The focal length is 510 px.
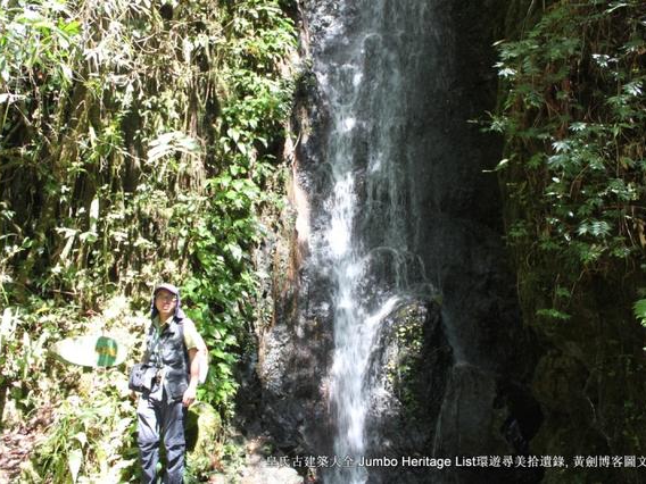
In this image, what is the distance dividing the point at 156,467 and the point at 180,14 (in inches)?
186

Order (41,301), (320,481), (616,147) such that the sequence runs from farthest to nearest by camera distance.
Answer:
1. (320,481)
2. (41,301)
3. (616,147)

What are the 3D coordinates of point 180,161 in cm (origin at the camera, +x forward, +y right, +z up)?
(550, -155, 87)

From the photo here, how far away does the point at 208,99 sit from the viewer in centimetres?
596

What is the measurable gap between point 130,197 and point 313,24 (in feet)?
14.4

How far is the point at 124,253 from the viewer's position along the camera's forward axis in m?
5.30

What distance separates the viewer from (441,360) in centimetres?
638

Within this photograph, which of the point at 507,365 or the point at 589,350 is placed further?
the point at 507,365

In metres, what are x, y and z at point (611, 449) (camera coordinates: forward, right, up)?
(4.15, 2.32, -1.67)

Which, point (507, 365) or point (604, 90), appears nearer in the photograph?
point (604, 90)

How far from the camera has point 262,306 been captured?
628 cm

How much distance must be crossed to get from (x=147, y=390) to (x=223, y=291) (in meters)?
1.64

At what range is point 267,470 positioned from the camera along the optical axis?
5246 millimetres

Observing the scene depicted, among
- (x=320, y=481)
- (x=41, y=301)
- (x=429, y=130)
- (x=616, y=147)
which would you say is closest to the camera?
(x=616, y=147)

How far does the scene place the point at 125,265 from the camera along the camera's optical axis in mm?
5296

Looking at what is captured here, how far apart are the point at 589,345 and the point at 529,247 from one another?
38.5 inches

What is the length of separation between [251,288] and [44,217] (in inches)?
88.3

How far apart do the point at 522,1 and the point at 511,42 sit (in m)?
0.87

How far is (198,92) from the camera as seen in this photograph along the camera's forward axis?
5.83 metres

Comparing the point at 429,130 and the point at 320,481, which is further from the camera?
the point at 429,130

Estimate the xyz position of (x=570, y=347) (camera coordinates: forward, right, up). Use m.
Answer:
(4.49, 2.16, -0.92)

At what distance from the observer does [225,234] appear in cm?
562

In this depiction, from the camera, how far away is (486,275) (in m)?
6.99
